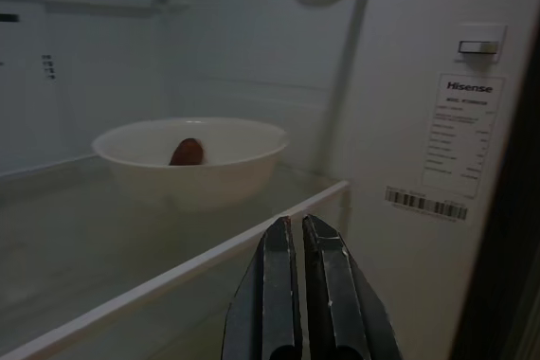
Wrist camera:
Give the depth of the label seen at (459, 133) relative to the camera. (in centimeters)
28.0 cm.
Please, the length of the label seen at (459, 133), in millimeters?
88 mm.
